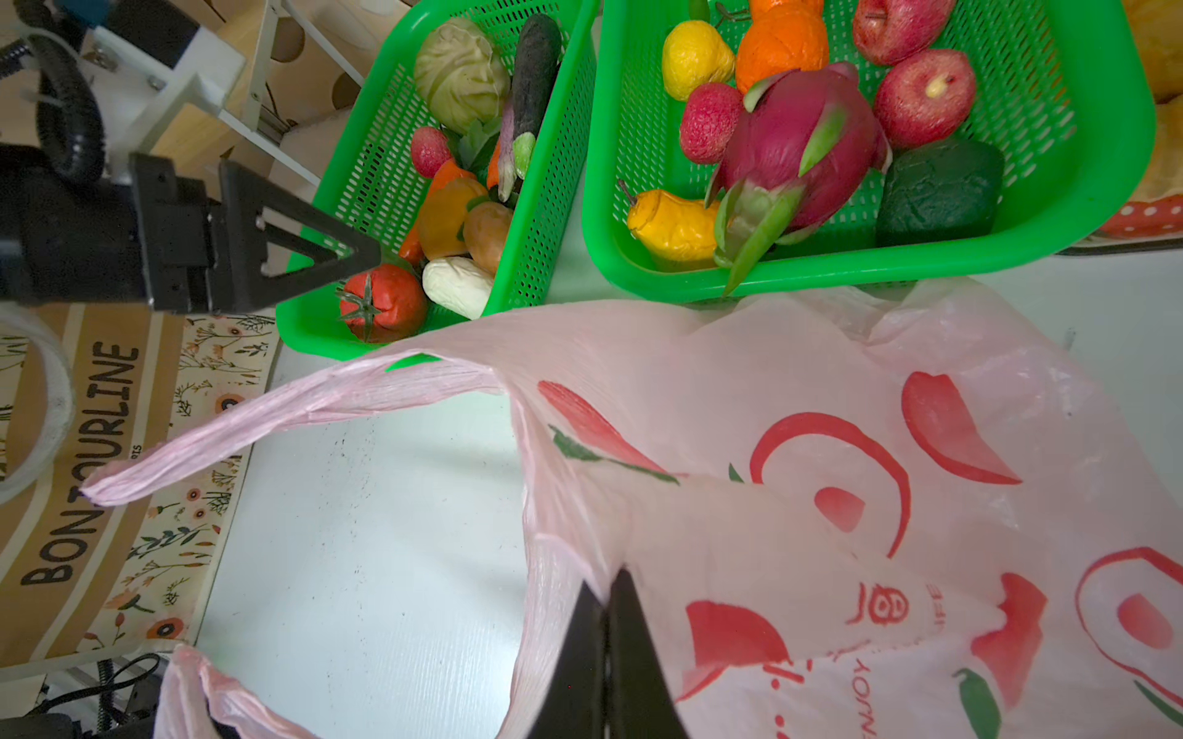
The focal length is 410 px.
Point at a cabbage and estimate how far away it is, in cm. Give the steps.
Pixel: (462, 78)
Edge pixels: (425, 101), (497, 53)
Span in the image = sqrt((497 - 425)**2 + (101 - 53)**2) = 87 px
True span ~ 8.5 cm
Depth = focal length * true span / span in the image = 410 * 8.5 / 87 = 40.1 cm
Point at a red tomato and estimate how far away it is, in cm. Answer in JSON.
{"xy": [384, 301], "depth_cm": 38.6}
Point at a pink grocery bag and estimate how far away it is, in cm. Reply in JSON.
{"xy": [877, 501], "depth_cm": 20.5}
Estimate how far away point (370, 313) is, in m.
0.39
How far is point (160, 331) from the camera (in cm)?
43.7
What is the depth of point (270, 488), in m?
0.46
